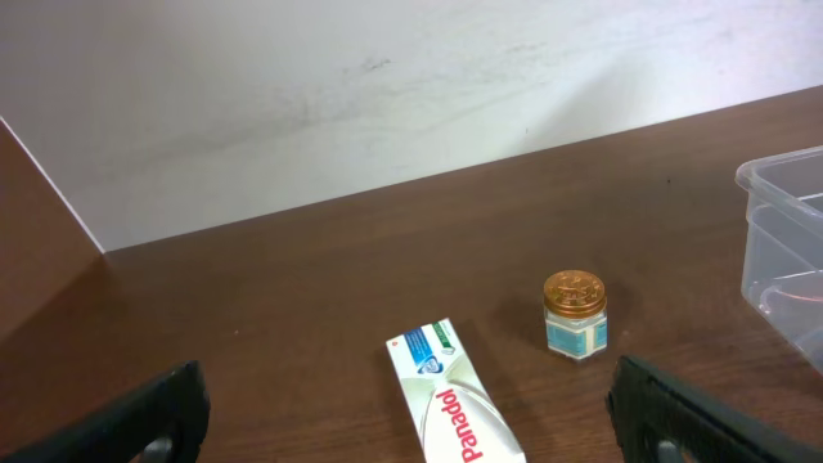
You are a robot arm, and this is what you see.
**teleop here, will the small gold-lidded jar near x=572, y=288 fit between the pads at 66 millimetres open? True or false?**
True.

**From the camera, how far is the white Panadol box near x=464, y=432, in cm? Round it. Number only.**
23

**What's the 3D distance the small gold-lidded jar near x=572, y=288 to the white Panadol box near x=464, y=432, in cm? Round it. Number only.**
12

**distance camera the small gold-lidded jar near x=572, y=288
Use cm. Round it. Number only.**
28

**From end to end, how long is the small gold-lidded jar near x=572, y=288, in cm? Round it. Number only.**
6

